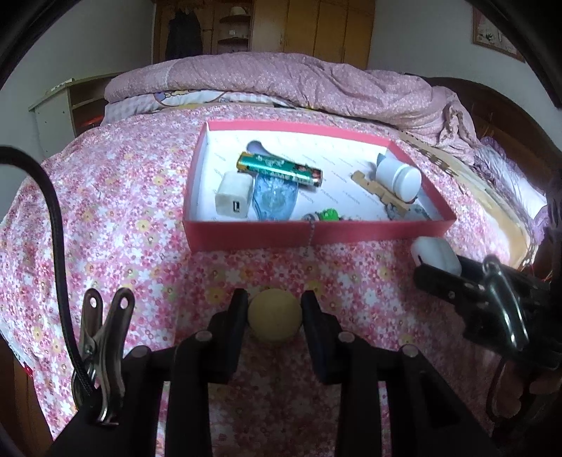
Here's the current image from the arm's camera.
1. what is distance of the small yellow ball at (275, 317) to the camera
Roughly is fine.
11 centimetres.
2. Which is closer to where the photo was taken from, the spot at pixel (268, 137) or the red box at (315, 235)?
The red box at (315, 235).
3. How far away does the spot at pixel (155, 311) sit from the point where this was shot? Roughly is fine.
12 centimetres.
4. What depth would a depth sensor at the camera report for the white charger at (233, 197)? Roughly is fine.
16 centimetres.
5. Please give distance of the small yellow ball at (275, 317) from the red box at (315, 235). Roughly is fine.
7 centimetres.
6. which one closer to camera, the flowered bedspread at (105, 211) or the spot at pixel (281, 372)?
The spot at pixel (281, 372).
